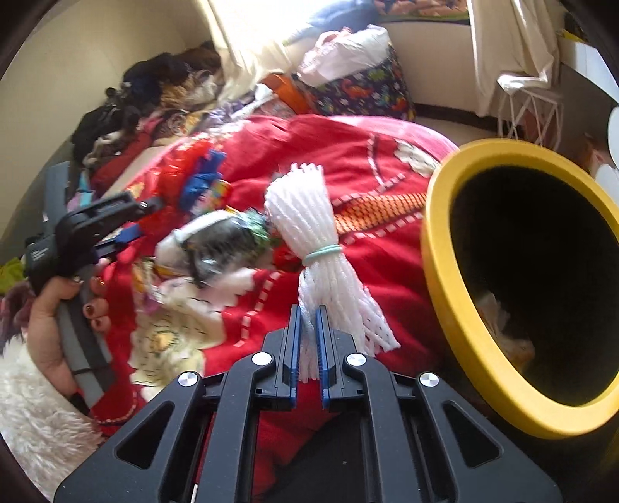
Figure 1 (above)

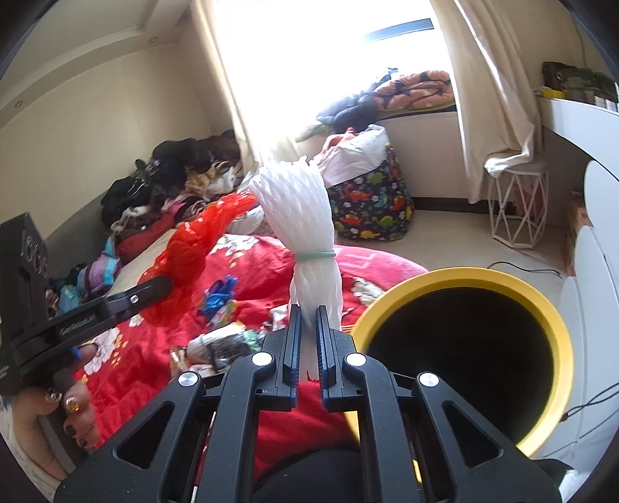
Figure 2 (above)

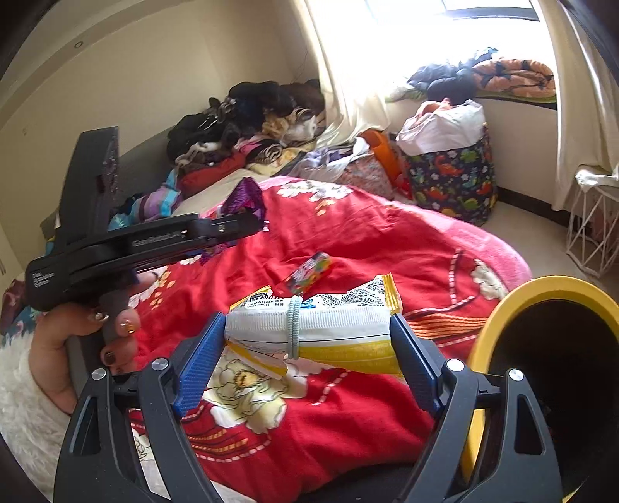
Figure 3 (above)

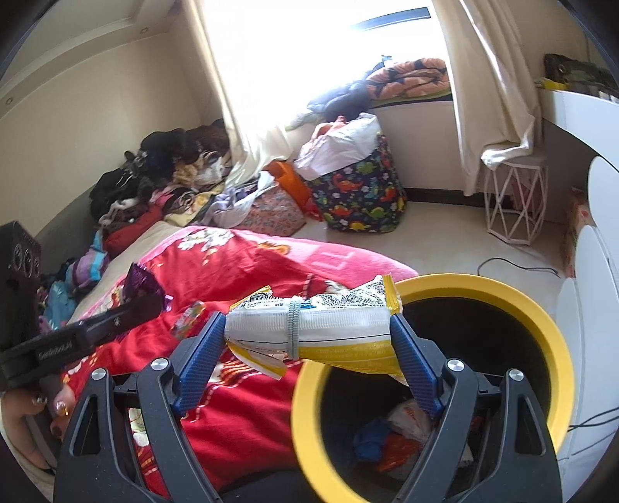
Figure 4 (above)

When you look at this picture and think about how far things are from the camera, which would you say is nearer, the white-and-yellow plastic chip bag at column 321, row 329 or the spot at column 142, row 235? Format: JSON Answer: {"result": "white-and-yellow plastic chip bag at column 321, row 329"}
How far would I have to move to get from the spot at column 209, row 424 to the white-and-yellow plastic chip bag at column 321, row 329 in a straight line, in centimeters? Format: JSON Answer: {"result_cm": 20.0}
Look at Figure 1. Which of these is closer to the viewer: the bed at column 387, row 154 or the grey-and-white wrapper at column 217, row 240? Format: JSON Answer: {"result": "grey-and-white wrapper"}
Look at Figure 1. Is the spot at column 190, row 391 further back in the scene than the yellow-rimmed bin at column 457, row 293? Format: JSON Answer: {"result": false}
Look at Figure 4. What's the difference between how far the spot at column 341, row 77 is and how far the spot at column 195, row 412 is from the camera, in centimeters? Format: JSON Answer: {"result_cm": 110.5}
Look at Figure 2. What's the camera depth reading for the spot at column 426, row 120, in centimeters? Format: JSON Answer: {"result_cm": 107.3}
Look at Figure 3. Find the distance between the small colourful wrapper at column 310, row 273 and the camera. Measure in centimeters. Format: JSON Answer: {"result_cm": 31.0}
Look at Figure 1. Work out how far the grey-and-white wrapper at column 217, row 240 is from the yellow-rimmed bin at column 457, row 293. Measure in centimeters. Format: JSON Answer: {"result_cm": 17.0}
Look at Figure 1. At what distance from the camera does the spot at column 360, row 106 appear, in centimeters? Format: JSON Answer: {"result_cm": 94.5}
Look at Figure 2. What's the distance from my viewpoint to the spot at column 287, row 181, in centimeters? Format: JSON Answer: {"result_cm": 13.7}
